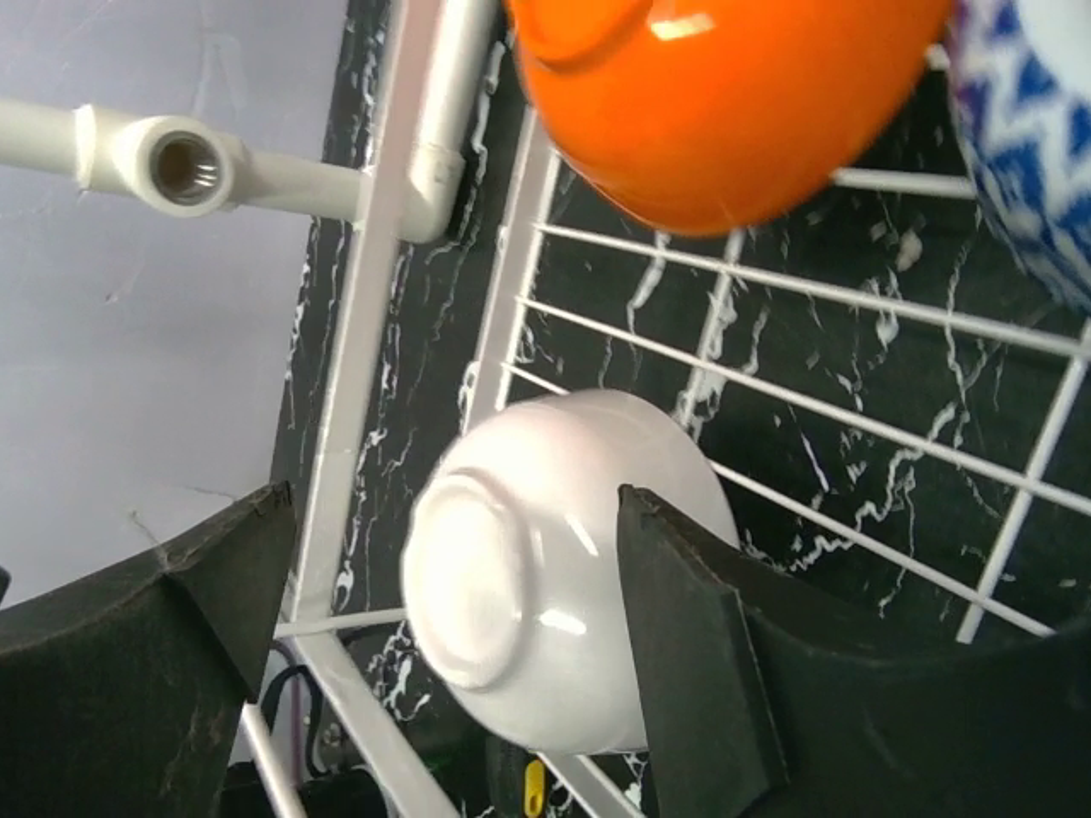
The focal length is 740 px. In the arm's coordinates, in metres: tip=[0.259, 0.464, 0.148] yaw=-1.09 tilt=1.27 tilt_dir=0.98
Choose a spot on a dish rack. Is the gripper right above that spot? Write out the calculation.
Dish rack: at (399, 771)
Spot straight below the gripper: (822, 500)
Error right in the image ≈ -0.072 m
Error up in the image ≈ -0.078 m
Image right, in the arm's axes = (cos(yaw), sin(yaw)) = (cos(-1.09), sin(-1.09)) = (0.462, -0.887)
Image up, in the arm's axes = (-sin(yaw), cos(yaw)) = (0.887, 0.462)
Move = error right · image right + error up · image up = -0.072 · (0.462, -0.887) + (-0.078) · (0.887, 0.462) = (-0.102, 0.028) m
Goal = tip + move = (0.259, 0.464) + (-0.102, 0.028) = (0.157, 0.492) m
Length of the move = √((-0.102)² + 0.028²) = 0.106 m
Lined up (within 0.02 m)? 0.106 ≥ 0.02, so no
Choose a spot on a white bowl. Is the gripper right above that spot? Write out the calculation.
White bowl: at (510, 554)
Spot straight below the gripper: (822, 500)
Error right in the image ≈ -0.026 m
Error up in the image ≈ -0.013 m
Image right, in the arm's axes = (cos(yaw), sin(yaw)) = (cos(-1.09), sin(-1.09)) = (0.462, -0.887)
Image up, in the arm's axes = (-sin(yaw), cos(yaw)) = (0.887, 0.462)
Move = error right · image right + error up · image up = -0.026 · (0.462, -0.887) + (-0.013) · (0.887, 0.462) = (-0.024, 0.017) m
Goal = tip + move = (0.259, 0.464) + (-0.024, 0.017) = (0.235, 0.481) m
Length of the move = √((-0.024)² + 0.017²) = 0.029 m
Lined up (within 0.02 m)? 0.029 ≥ 0.02, so no
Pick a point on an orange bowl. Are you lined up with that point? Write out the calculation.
Orange bowl: at (711, 101)
Spot straight below the gripper: (822, 500)
Error right in the image ≈ 0.031 m, after correcting for the viewing angle (in raw pixels, the point is left of the landing spot)
Error up in the image ≈ 0.086 m
Image right, in the arm's axes = (cos(yaw), sin(yaw)) = (cos(-1.09), sin(-1.09)) = (0.462, -0.887)
Image up, in the arm's axes = (-sin(yaw), cos(yaw)) = (0.887, 0.462)
Move = error right · image right + error up · image up = 0.031 · (0.462, -0.887) + 0.086 · (0.887, 0.462) = (0.091, 0.012) m
Goal = tip + move = (0.259, 0.464) + (0.091, 0.012) = (0.350, 0.476) m
Length of the move = √(0.091² + 0.012²) = 0.092 m
Lined up (within 0.02 m)? 0.092 ≥ 0.02, so no
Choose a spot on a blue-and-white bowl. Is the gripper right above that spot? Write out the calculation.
Blue-and-white bowl: at (1081, 72)
Spot straight below the gripper: (822, 500)
Error right in the image ≈ 0.097 m
Error up in the image ≈ 0.058 m
Image right, in the arm's axes = (cos(yaw), sin(yaw)) = (cos(-1.09), sin(-1.09)) = (0.462, -0.887)
Image up, in the arm's axes = (-sin(yaw), cos(yaw)) = (0.887, 0.462)
Move = error right · image right + error up · image up = 0.097 · (0.462, -0.887) + 0.058 · (0.887, 0.462) = (0.096, -0.059) m
Goal = tip + move = (0.259, 0.464) + (0.096, -0.059) = (0.355, 0.405) m
Length of the move = √(0.096² + (-0.059)²) = 0.113 m
Lined up (within 0.02 m)? 0.113 ≥ 0.02, so no
